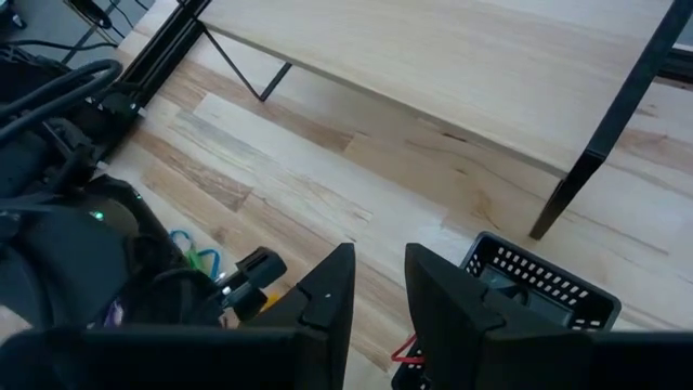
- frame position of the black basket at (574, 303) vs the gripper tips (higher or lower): lower
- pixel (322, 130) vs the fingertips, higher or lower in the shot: higher
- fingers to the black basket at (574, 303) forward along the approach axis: 15.3 cm
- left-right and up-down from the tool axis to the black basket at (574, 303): 18.4 cm to the right, 13.6 cm down
